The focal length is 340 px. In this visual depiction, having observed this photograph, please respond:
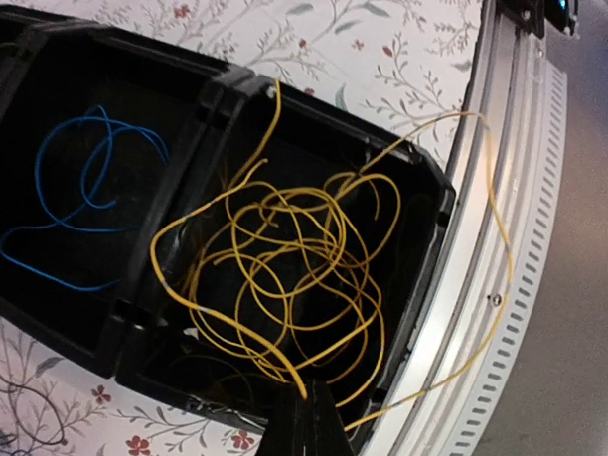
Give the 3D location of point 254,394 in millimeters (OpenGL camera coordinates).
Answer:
(-24, -83, -154)

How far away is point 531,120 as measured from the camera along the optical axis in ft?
0.875

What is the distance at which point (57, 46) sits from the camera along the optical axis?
0.135 m

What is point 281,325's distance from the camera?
0.209 metres

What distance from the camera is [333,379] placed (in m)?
0.172

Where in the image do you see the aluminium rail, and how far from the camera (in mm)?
[525,288], 251 mm

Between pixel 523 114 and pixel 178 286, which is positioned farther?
pixel 523 114

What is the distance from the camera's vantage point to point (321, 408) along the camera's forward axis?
76 mm

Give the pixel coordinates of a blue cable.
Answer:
(87, 179)

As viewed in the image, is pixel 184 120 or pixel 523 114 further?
pixel 523 114

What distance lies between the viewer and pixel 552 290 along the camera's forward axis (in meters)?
0.258

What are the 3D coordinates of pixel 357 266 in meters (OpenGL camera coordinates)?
(0.031, -0.022, -0.194)

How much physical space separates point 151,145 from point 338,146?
12.1cm

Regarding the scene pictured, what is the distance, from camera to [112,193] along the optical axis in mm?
196

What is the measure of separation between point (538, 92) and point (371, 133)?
236 millimetres

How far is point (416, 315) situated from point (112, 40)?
23.1cm

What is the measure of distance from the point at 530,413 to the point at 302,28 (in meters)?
0.404

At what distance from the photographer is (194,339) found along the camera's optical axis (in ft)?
0.649

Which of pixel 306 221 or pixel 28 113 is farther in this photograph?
pixel 306 221
